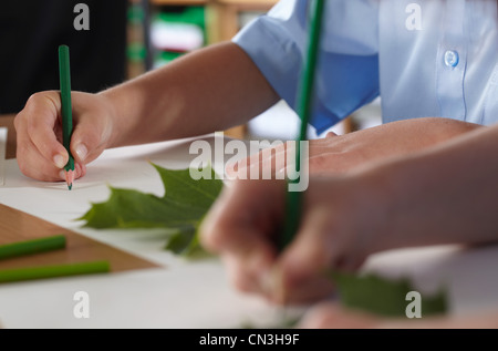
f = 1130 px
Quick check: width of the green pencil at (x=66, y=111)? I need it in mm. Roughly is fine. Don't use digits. seven millimetres
